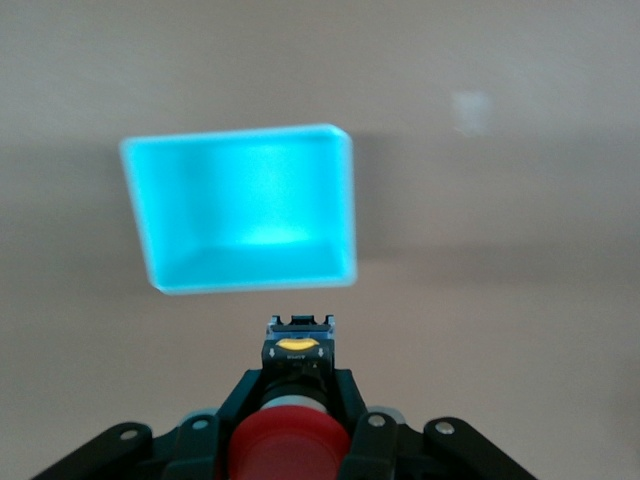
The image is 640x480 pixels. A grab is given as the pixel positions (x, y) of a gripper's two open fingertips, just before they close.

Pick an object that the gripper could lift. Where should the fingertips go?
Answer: [[235, 248], [243, 290]]

